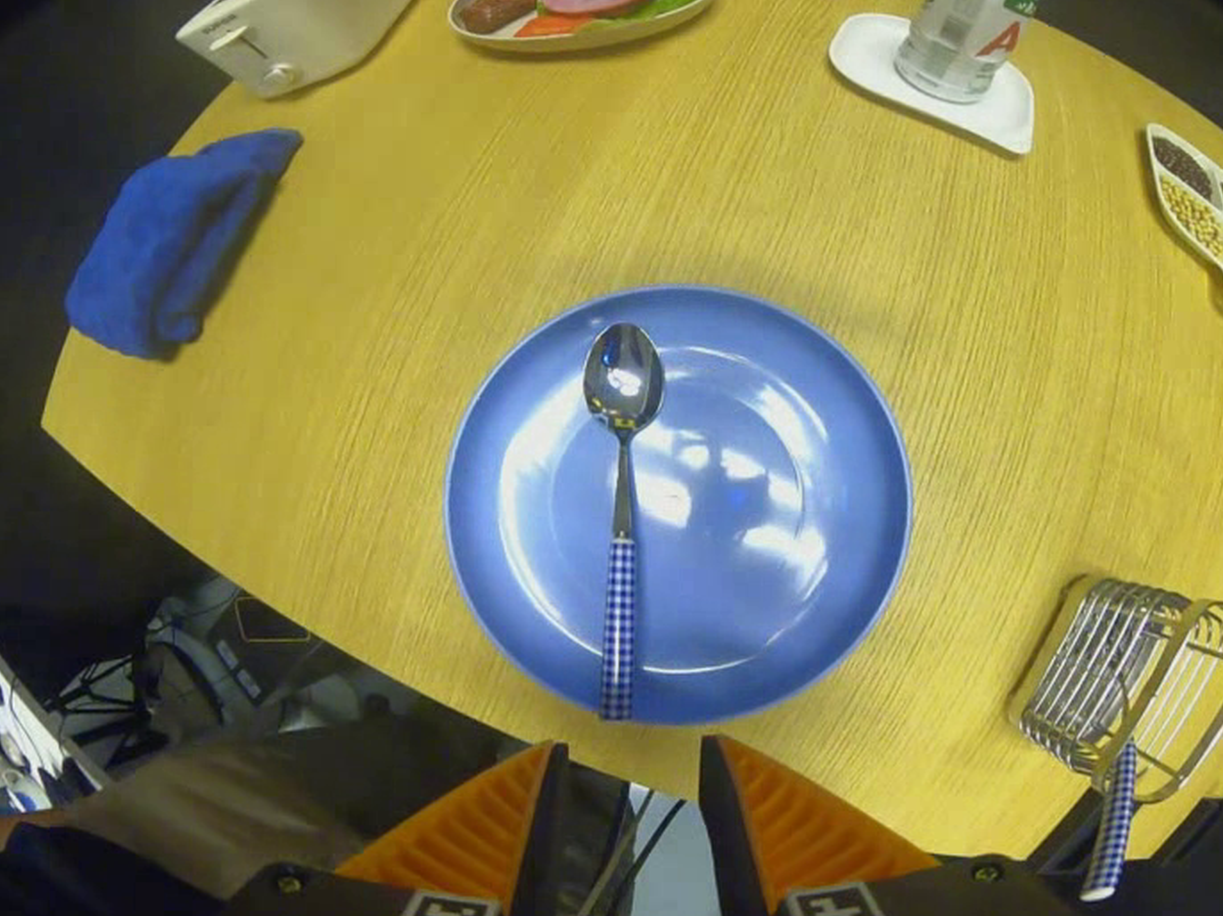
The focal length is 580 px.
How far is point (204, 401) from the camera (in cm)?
29.4
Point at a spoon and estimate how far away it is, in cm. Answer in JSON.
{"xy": [621, 524], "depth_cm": 25.1}
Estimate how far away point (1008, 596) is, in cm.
24.6
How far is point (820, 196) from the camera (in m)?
0.25
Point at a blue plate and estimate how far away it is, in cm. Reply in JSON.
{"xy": [781, 551], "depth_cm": 25.3}
